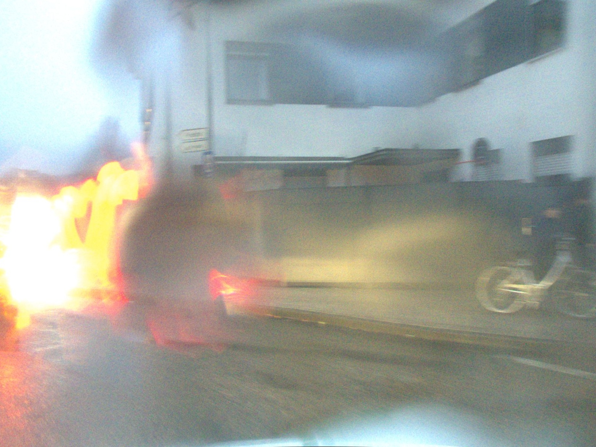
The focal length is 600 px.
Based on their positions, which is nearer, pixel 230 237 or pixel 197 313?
pixel 197 313

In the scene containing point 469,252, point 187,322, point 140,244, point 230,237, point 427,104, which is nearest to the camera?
point 187,322

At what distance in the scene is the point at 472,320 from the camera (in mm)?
8606

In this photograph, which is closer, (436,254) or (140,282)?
(436,254)

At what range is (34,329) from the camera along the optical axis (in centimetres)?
933

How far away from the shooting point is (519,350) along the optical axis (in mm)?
7313

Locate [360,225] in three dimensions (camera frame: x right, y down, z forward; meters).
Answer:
(1.26, 0.04, 12.03)

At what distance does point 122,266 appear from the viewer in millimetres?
16691

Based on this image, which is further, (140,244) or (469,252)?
(140,244)

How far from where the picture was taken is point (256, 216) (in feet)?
43.4

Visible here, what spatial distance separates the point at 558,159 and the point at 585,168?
2.98 ft

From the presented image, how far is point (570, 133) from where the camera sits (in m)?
12.0

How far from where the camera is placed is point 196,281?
14.4m

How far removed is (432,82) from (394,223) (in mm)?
7992

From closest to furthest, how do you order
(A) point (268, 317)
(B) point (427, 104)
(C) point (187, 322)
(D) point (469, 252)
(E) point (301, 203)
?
(C) point (187, 322) < (A) point (268, 317) < (D) point (469, 252) < (E) point (301, 203) < (B) point (427, 104)

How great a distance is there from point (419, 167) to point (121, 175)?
2194 centimetres

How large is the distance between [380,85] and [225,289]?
923cm

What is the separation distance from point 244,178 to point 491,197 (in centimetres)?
807

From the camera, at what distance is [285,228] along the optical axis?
12.5 m

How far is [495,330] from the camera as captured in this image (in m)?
7.88

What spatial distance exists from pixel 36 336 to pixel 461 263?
746 centimetres

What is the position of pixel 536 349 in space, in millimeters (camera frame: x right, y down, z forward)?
(2878, 1457, 7176)

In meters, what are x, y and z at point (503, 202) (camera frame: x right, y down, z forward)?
(3.90, -0.39, 11.31)
